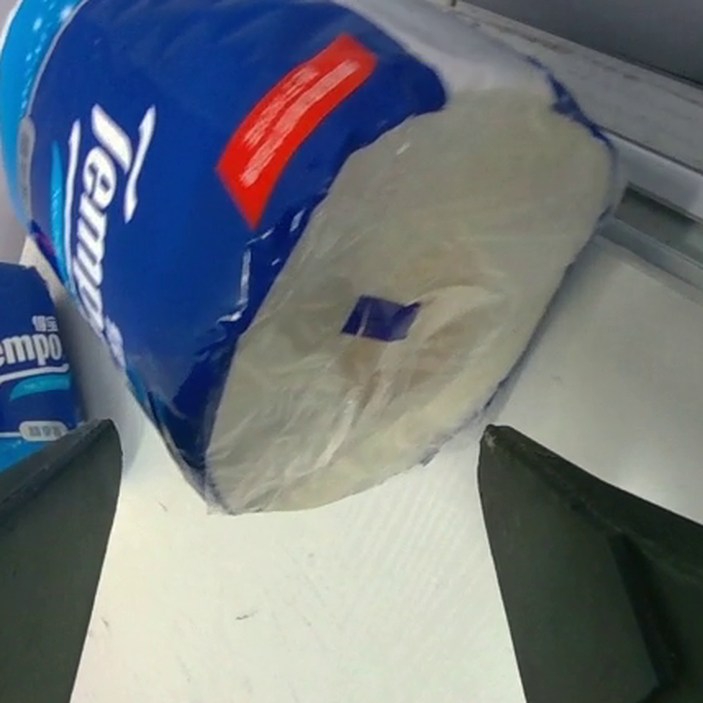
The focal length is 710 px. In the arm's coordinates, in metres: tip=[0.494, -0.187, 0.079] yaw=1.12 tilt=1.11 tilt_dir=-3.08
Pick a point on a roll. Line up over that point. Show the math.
Roll: pixel (315, 185)
Where the gripper would land: (298, 436)
Error right in the picture ≈ 0.032 m
Error up in the picture ≈ 0.041 m
Picture right, in the arm's axes = (cos(yaw), sin(yaw)) = (cos(1.12), sin(1.12)) = (0.436, 0.900)
Picture up, in the arm's axes = (-sin(yaw), cos(yaw)) = (-0.900, 0.436)
Move = error right × picture right + error up × picture up = 0.032 × (0.436, 0.900) + 0.041 × (-0.900, 0.436) = (-0.023, 0.047) m
New position = tip + move = (0.494, -0.187) + (-0.023, 0.047) = (0.471, -0.140) m
Length of the move = √((-0.023)² + 0.047²) = 0.052 m
Lined up already (within 0.02 m)? 0.052 ≥ 0.02, so no
